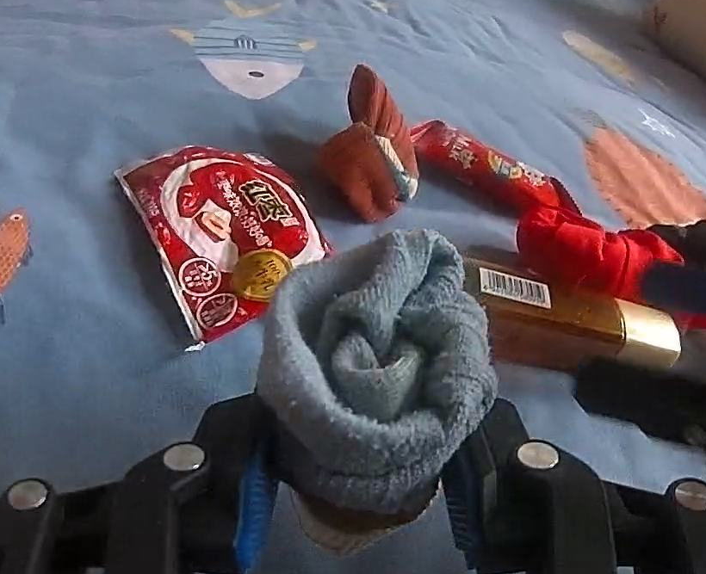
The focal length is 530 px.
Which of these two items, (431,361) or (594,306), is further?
(594,306)

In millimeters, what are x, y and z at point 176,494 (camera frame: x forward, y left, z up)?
(71, 26, -31)

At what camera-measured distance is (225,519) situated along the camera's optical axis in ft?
0.23

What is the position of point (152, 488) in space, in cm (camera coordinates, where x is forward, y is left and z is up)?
(7.0, 2.9, -3.0)

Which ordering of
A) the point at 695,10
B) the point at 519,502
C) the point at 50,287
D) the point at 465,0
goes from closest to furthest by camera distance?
the point at 519,502 < the point at 50,287 < the point at 465,0 < the point at 695,10

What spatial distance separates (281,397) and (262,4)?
501 millimetres

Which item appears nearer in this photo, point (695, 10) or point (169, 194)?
point (169, 194)

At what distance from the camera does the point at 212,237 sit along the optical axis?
0.690ft

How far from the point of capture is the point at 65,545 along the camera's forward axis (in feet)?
0.21

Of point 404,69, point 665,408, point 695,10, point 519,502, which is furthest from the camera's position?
point 695,10

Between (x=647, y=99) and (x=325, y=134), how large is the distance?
0.49 meters

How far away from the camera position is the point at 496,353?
0.693ft

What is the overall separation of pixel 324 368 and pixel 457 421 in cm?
2.4

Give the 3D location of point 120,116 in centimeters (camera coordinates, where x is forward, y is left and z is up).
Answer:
(27.9, 13.8, 9.7)

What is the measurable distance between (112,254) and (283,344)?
6.10 inches

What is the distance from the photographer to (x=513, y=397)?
0.669 feet

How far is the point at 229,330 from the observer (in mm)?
189

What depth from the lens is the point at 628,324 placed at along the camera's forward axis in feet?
0.69

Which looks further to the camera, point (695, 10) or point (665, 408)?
point (695, 10)

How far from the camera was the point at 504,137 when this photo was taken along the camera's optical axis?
36.9 centimetres

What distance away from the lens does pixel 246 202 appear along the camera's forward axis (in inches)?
8.87

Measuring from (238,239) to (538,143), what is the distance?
0.874 feet

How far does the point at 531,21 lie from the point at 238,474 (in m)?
0.76
